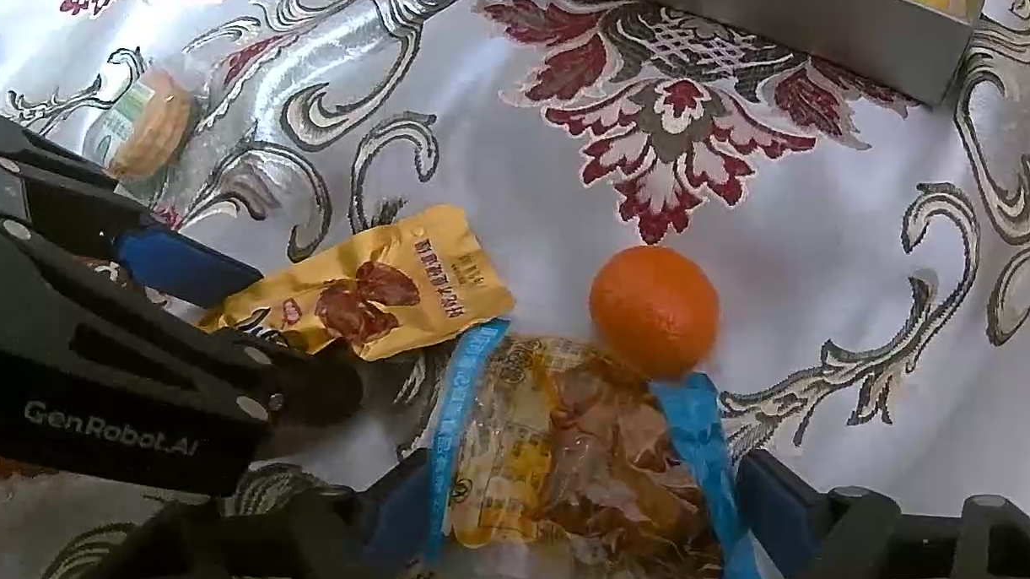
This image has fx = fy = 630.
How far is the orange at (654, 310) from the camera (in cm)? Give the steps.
Physical size ≈ 4.0 cm
Edge pixels: (614, 255), (695, 367)
Apparent size = √((695 − 614)² + (367 − 255)²) = 138 px
Distance from the camera = focal length × physical size ÷ apparent size = 630 × 4.0 ÷ 138 = 18.3 cm
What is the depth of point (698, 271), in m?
0.176
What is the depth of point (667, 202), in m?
0.195
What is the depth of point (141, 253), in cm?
15.1
